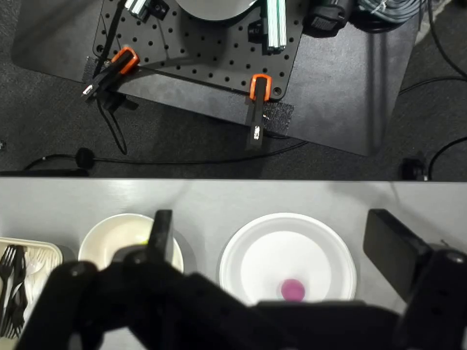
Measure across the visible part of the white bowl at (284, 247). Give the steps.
True size ≈ 21.6 cm
Edges: (220, 261), (350, 254)
Size in the image = √((350 - 220)² + (261 - 254)²) = 130 px
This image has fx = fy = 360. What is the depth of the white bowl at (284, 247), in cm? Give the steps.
Depth = focal length × true size / size in the image = 360 × 21.6 / 130 = 59.8 cm
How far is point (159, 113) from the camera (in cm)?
147.6
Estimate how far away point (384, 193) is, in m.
0.599
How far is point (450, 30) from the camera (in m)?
1.307
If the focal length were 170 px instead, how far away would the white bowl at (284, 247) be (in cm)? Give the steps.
Depth = focal length × true size / size in the image = 170 × 21.6 / 130 = 28.2 cm
